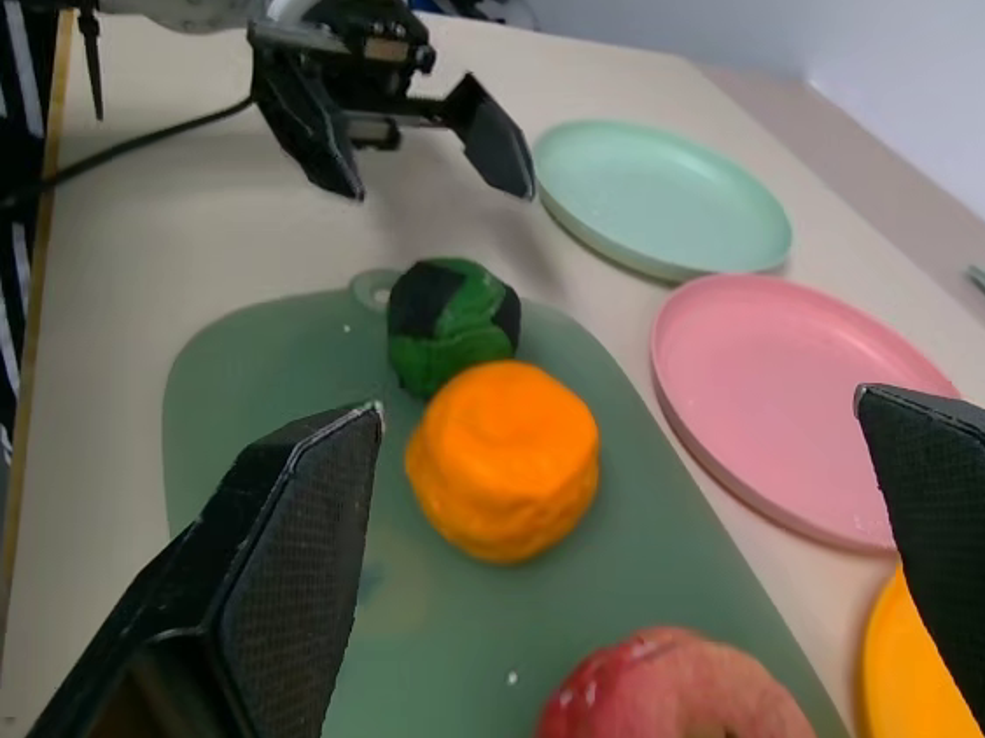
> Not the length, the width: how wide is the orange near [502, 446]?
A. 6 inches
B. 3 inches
B
